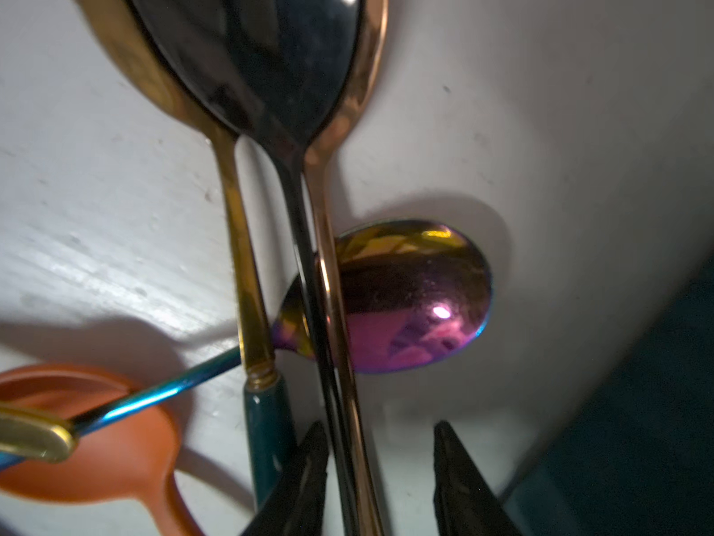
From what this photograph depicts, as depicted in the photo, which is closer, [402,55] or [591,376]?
[402,55]

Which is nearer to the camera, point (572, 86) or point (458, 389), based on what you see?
point (572, 86)

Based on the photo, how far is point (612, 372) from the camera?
10.3 cm

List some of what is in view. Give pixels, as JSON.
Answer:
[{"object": "dark-bowled spoon", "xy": [263, 70]}]

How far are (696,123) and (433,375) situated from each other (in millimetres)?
103

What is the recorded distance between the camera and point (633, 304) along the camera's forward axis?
9.6 cm

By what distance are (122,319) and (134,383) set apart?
17 mm

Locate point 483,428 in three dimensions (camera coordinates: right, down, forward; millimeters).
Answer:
(44, 52, 103)

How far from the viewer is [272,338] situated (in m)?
0.081

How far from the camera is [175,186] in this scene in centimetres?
7.1

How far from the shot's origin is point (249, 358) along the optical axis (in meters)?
0.074

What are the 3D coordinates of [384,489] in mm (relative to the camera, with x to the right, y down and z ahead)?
(10, 72, 105)

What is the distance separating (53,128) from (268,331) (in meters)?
0.059

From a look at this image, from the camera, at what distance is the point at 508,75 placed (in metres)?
0.072

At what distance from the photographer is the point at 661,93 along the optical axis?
7.8cm

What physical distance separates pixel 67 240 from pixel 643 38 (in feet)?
0.486

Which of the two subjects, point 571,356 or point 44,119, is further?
point 571,356

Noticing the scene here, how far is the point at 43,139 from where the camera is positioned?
2.56 inches
